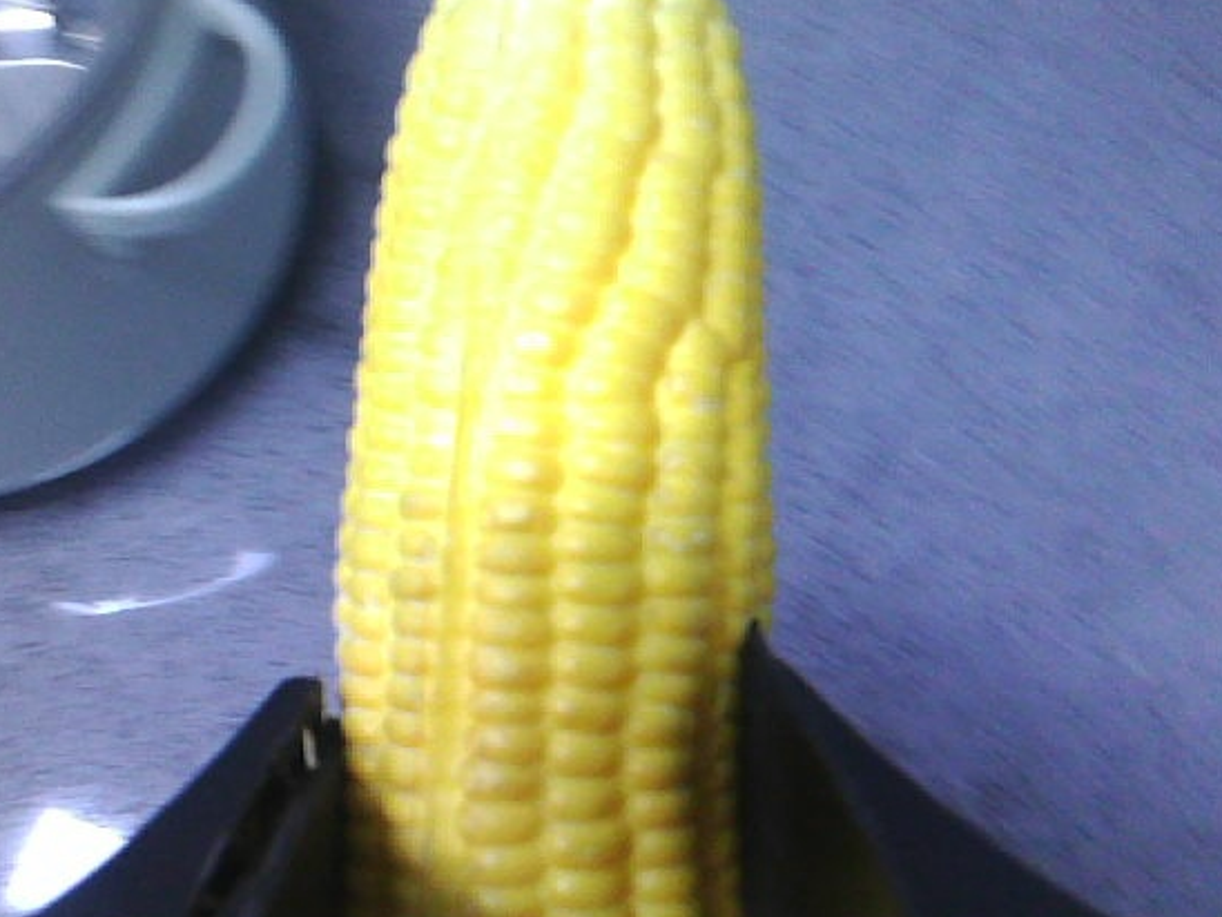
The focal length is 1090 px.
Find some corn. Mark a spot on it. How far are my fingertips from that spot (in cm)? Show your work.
Where the fingertips would meet: pixel (543, 755), depth ≈ 11.7 cm
Corn: pixel (558, 552), depth ≈ 9.8 cm
Forward = object depth − fingertip depth = 9.8 − 11.7 = -1.9 cm
Right of the fingertips ≈ 0.1 cm
Down from the fingertips ≈ -2.3 cm
Total distance = √(forward² + right² + down²) = √((-1.9)² + 0.1² + (-2.3)²) = 3.0 cm
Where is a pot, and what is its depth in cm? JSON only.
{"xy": [59, 150], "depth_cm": 26.2}
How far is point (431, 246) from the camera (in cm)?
10.5
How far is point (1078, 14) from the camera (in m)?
0.421
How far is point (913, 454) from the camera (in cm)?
36.3
